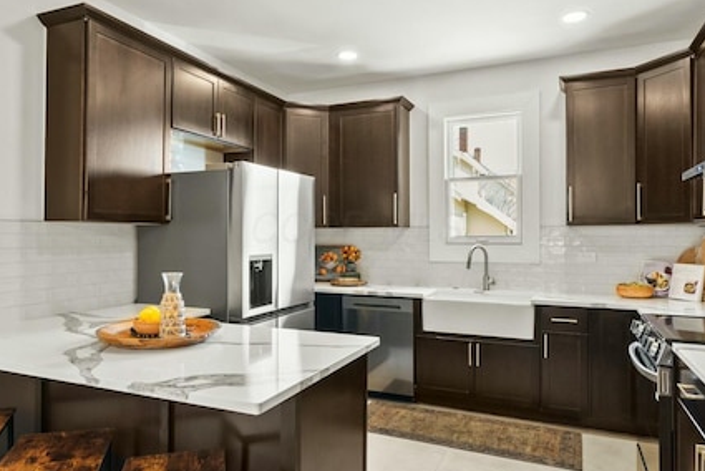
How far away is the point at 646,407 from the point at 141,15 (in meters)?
4.20

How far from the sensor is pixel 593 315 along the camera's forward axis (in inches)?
127

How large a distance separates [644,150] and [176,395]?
132 inches

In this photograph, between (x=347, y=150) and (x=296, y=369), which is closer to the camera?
(x=296, y=369)

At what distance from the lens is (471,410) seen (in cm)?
360

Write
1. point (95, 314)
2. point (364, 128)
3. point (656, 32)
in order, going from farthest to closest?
point (364, 128), point (656, 32), point (95, 314)

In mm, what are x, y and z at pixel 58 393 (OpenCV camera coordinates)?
(-1172, 631, 1921)

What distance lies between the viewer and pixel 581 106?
357 cm

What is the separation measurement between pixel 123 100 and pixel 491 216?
2.96 metres

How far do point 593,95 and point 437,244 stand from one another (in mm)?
1712

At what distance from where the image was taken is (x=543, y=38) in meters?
3.51

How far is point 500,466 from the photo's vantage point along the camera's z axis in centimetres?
278

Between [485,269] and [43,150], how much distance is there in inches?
128

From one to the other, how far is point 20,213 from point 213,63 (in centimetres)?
207

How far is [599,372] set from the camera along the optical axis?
321 cm

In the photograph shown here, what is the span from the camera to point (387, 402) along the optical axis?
3.83m

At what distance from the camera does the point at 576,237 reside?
3.80 m

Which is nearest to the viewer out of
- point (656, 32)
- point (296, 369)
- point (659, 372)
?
point (296, 369)

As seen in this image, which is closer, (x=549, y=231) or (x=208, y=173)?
(x=208, y=173)

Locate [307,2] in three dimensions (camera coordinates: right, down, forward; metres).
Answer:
(-0.28, -1.48, 2.99)

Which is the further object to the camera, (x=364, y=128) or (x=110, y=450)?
(x=364, y=128)

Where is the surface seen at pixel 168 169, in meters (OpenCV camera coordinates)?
(-1.19, -0.43, 3.07)

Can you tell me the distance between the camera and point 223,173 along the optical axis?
2996 millimetres
